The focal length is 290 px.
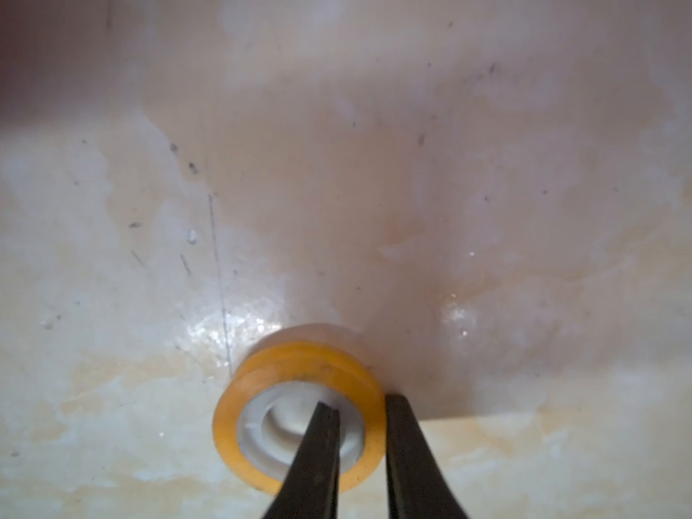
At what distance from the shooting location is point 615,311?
0.085 m

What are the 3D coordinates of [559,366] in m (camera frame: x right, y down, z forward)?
(0.069, 0.032, 0.092)

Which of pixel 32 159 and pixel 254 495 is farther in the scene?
pixel 254 495

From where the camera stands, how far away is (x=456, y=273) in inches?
3.25

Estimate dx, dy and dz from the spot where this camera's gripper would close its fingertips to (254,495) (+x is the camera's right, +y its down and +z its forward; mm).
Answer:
(-40, 35, 19)

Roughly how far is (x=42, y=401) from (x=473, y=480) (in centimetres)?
15.3

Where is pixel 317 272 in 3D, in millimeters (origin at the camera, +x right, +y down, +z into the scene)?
(-8, 3, 84)

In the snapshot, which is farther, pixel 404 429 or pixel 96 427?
pixel 96 427

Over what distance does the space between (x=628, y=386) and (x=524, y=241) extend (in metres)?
0.065

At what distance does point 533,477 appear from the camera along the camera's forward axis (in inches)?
4.25

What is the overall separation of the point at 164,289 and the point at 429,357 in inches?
3.23

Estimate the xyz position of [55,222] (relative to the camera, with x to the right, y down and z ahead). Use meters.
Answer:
(-0.078, -0.009, 0.081)

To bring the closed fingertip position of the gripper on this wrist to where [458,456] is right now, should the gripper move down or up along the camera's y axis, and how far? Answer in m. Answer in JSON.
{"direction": "down", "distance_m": 0.018}

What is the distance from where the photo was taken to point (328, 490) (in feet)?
0.218

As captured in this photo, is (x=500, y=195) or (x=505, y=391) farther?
(x=505, y=391)

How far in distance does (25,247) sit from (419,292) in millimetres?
111

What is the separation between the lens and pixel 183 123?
7.2 cm

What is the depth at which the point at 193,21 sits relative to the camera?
65mm

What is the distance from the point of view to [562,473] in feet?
0.350

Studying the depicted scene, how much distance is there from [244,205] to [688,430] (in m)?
0.166

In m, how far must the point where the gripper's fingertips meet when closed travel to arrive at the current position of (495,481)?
0.061

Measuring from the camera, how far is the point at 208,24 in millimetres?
65

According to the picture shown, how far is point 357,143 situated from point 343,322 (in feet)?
0.157

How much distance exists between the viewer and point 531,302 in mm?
85

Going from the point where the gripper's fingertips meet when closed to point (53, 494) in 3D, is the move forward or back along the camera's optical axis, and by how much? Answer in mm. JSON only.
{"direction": "forward", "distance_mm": 21}
